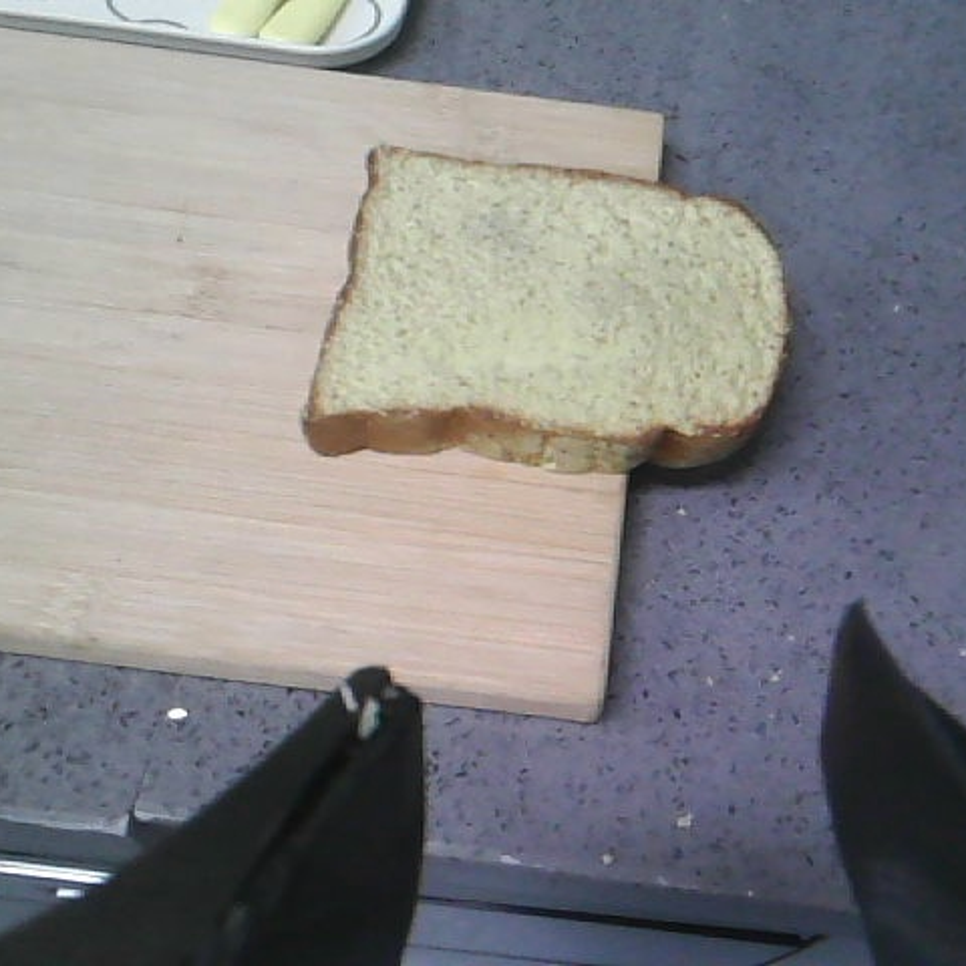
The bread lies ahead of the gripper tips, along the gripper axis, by 8.1 in.
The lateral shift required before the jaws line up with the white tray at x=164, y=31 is 6.9 in left.
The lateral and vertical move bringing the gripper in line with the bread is 0.8 in left and 0.2 in up.
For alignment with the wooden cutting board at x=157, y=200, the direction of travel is left.
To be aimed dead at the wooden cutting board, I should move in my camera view up.
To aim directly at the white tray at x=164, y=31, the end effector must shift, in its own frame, up.
